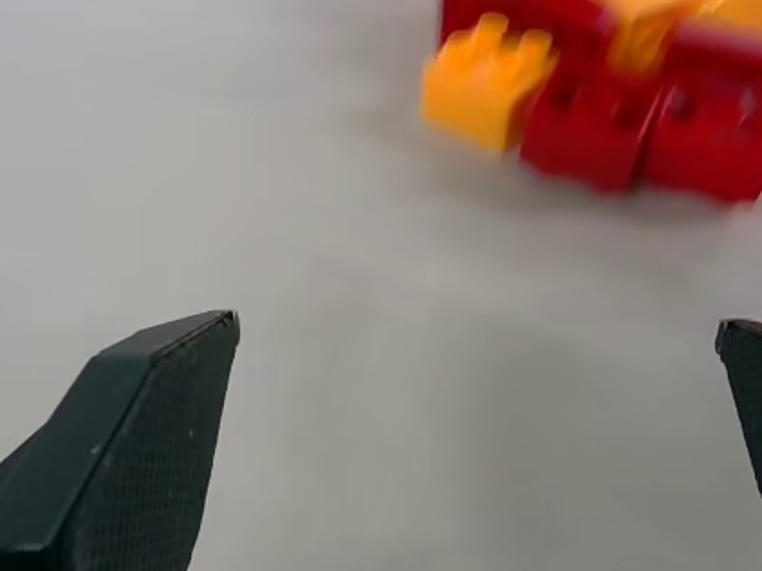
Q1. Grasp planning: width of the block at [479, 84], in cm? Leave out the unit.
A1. 2.9

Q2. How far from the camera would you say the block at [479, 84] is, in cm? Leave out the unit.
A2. 18.9

